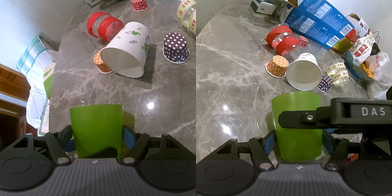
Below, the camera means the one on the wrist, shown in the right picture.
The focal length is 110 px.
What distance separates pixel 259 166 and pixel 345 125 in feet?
0.206

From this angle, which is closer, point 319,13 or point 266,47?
point 266,47

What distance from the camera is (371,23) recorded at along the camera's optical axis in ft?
2.141

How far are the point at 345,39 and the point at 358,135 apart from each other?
53.3 cm

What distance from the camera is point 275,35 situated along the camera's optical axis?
9.28 inches

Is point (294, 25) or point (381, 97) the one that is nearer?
point (294, 25)

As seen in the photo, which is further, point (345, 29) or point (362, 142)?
point (345, 29)

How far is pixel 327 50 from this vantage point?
52.3cm

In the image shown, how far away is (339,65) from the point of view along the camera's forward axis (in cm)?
31.2

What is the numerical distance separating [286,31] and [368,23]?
943mm

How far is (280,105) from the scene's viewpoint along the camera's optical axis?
5.14 inches

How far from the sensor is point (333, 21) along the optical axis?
40.6 centimetres

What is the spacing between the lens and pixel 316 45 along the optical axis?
0.478m

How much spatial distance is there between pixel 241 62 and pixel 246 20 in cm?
23.7

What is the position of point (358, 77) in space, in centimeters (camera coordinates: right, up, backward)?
(35.5, 11.9, -54.3)

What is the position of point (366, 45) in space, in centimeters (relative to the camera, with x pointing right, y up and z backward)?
(37.0, 28.3, -45.3)

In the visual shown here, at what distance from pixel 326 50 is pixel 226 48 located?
45.9cm

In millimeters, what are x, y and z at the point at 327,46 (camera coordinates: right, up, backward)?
(177, 282, -552)

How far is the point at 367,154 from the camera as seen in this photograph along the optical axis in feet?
0.193

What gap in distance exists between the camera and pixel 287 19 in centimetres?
38.0

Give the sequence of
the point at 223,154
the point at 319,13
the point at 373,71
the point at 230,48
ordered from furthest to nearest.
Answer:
1. the point at 373,71
2. the point at 319,13
3. the point at 230,48
4. the point at 223,154

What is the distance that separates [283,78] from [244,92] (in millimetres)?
93

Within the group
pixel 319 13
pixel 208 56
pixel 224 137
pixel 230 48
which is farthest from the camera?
pixel 319 13
